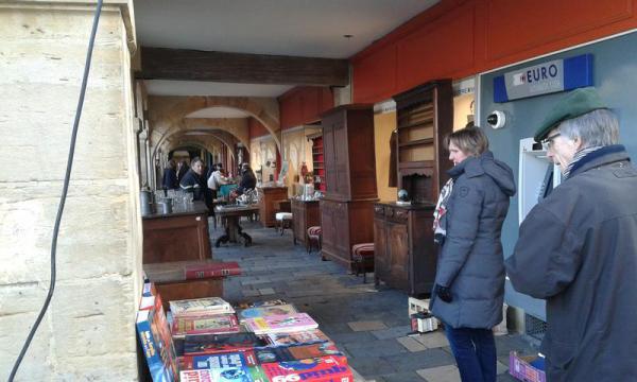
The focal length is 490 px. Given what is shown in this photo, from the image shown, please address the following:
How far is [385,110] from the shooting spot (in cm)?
726

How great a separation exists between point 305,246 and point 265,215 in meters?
3.34

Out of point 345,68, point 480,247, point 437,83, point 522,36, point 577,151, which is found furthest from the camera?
point 345,68

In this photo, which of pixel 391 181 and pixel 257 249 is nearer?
pixel 391 181

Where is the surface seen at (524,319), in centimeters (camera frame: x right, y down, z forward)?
(186, 116, 445)

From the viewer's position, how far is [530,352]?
4.05 m

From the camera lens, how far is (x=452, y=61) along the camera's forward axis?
5426 millimetres

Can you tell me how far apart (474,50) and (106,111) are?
447cm

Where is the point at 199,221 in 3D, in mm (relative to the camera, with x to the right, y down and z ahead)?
(-1345, 341, 5555)

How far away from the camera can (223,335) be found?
206 cm

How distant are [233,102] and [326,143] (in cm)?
594

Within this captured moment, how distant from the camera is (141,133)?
955 centimetres

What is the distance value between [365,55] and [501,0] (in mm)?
3339

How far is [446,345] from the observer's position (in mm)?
4254

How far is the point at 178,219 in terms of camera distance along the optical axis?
17.8 ft

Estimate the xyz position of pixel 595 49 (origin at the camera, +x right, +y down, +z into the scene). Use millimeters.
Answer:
(2066, -1059, 3684)

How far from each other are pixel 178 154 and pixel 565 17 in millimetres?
49360

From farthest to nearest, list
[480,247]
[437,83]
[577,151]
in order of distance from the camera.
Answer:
[437,83], [480,247], [577,151]

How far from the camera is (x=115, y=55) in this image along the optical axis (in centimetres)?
135

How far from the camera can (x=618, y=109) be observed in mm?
3502

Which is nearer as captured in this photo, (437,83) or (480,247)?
(480,247)

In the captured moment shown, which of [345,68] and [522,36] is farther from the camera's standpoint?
[345,68]

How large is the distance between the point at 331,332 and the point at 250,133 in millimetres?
14415
